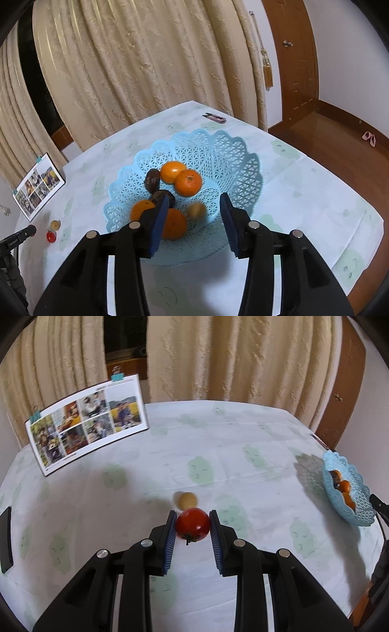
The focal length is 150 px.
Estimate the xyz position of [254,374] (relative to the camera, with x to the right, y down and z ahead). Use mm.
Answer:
(289, -480, 543)

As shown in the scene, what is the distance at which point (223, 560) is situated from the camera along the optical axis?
0.216 ft

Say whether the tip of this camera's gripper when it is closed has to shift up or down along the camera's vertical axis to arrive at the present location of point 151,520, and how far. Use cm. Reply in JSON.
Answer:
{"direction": "down", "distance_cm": 2.5}

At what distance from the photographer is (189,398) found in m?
0.579

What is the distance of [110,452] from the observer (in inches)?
11.07

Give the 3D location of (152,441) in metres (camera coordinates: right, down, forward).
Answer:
(-0.087, -0.075, 0.308)

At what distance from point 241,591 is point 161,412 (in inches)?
16.80

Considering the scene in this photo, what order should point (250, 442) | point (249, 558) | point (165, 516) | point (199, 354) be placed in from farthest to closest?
1. point (199, 354)
2. point (250, 442)
3. point (165, 516)
4. point (249, 558)

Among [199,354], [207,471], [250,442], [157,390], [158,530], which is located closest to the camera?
[158,530]

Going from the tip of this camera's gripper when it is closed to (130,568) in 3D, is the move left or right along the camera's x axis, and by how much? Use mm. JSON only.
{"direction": "left", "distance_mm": 28}

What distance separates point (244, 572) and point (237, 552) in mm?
17

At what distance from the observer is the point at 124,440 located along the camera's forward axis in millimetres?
308

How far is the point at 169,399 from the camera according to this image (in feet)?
2.032

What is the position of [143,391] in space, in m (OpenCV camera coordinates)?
(-0.209, -0.357, 0.526)

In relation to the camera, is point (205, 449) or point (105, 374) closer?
point (205, 449)

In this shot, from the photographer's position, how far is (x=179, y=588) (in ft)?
0.436

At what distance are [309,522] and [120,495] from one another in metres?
0.317

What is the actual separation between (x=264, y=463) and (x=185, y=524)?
0.240 meters

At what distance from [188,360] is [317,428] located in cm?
148.6

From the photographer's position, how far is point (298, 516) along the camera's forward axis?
199 mm

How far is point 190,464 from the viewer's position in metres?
0.266

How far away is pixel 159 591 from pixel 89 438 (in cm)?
31.6

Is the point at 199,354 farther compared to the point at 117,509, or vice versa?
the point at 199,354

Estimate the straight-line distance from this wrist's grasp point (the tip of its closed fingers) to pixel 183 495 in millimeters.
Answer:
69

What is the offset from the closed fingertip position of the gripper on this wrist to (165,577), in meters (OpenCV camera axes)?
(-0.031, 0.080, 0.010)

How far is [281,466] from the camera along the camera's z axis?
0.917 ft

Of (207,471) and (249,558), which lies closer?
(249,558)
